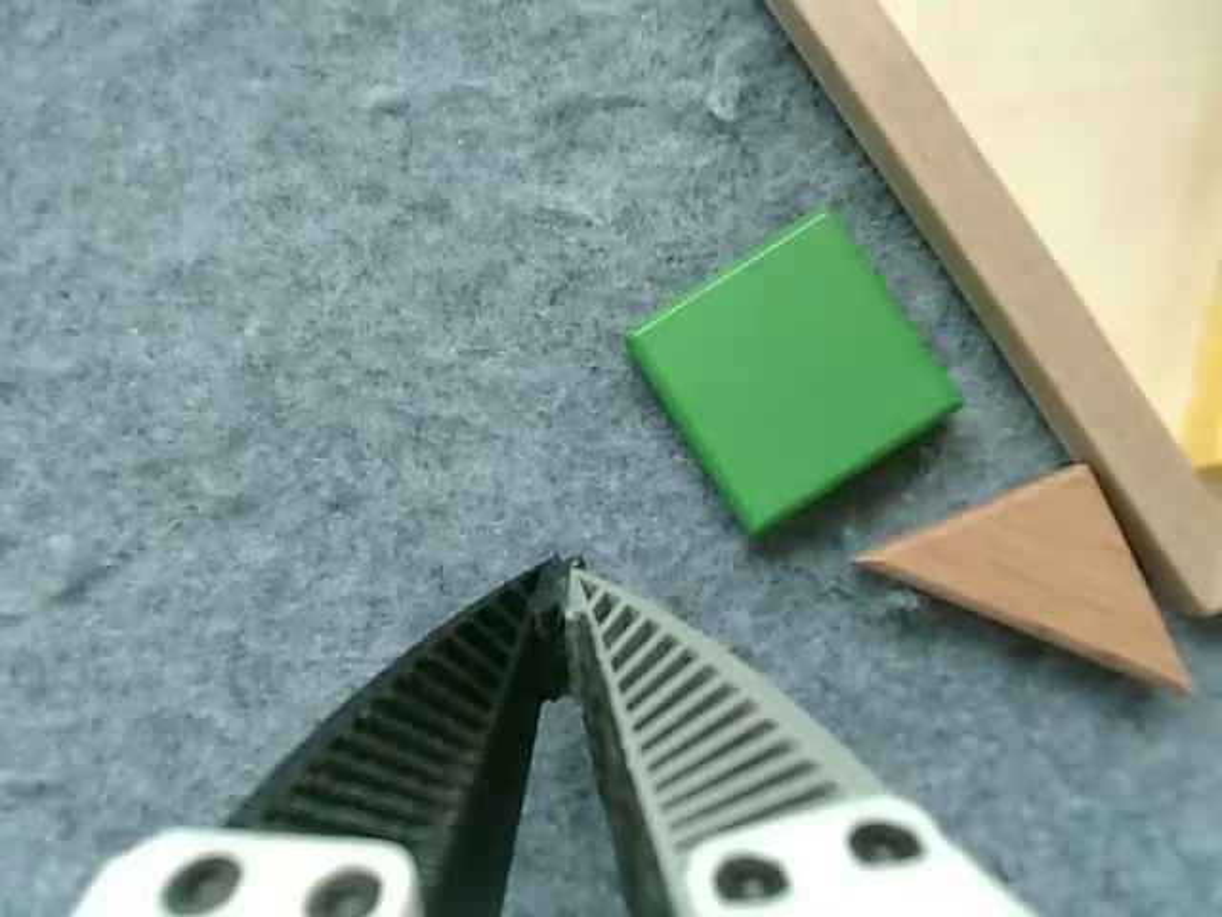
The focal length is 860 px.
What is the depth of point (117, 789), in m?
0.139
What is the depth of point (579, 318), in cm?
13.5
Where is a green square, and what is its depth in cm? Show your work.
Location: (791, 365)
Edges: (685, 440), (895, 303)
Size in pixels = sqrt((895 - 685)^2 + (440 - 303)^2) = 251 px
Actual size ≈ 3.5 cm
Distance = focal length * actual size / size in pixels = 860 * 3.5 / 251 = 12.0 cm
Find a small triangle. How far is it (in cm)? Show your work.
Location: (1041, 572)
Edges: (1019, 629), (1085, 466)
Size in pixels = sqrt((1085 - 1019)^2 + (629 - 466)^2) = 176 px
Actual size ≈ 2.4 cm
Distance = focal length * actual size / size in pixels = 860 * 2.4 / 176 = 11.7 cm
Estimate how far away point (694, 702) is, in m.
0.095
